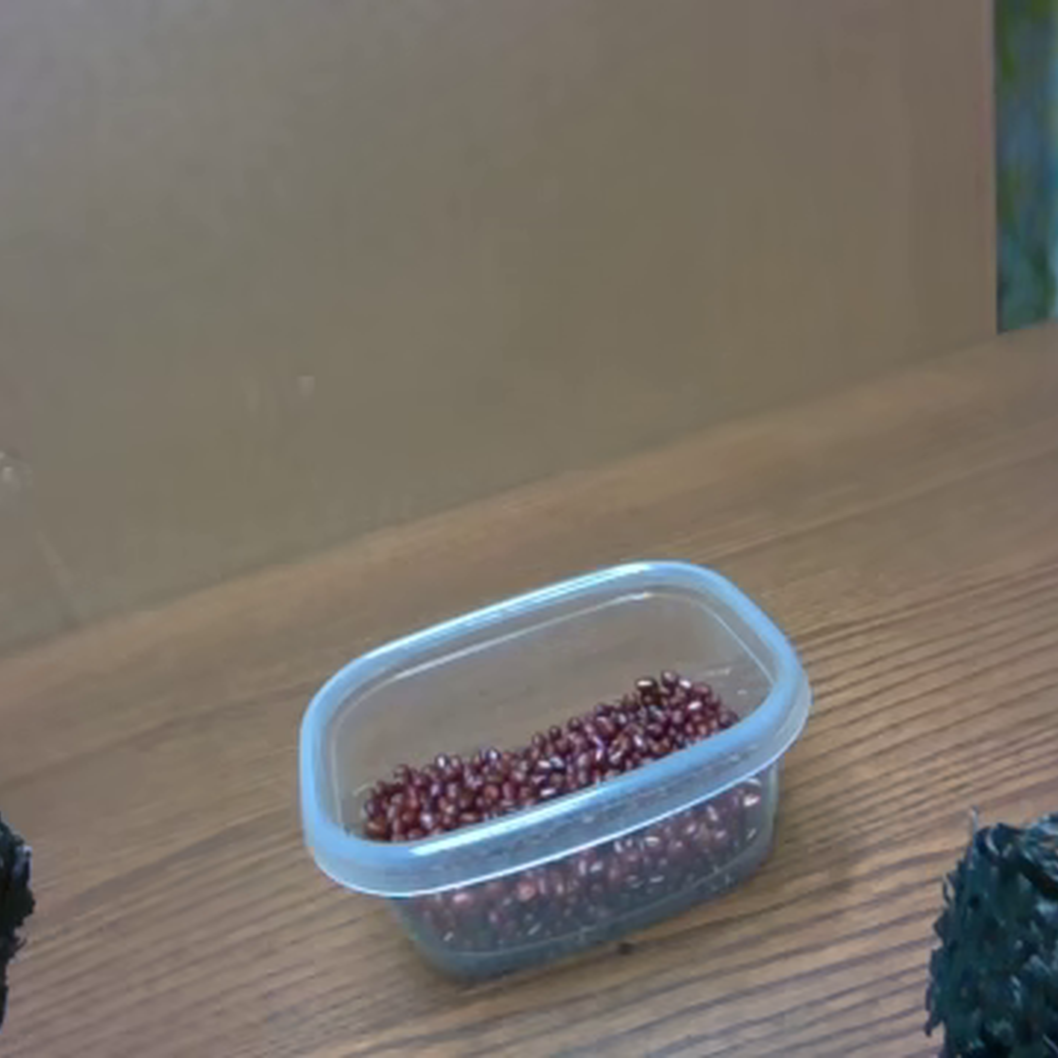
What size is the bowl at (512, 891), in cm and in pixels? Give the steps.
Actual size ≈ 15.1 cm
Edge pixels: (315, 855), (806, 683)
Size in the image = √((806 − 315)² + (855 − 683)²) = 520 px
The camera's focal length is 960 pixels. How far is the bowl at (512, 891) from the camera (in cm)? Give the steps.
Depth = focal length × actual size ÷ size in the image = 960 × 15.1 ÷ 520 = 27.9 cm
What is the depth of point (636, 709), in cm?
36.5
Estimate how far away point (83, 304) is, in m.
0.556
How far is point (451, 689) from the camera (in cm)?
36.1
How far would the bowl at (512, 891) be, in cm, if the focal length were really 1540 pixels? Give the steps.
Depth = focal length × actual size ÷ size in the image = 1540 × 15.1 ÷ 520 = 44.7 cm
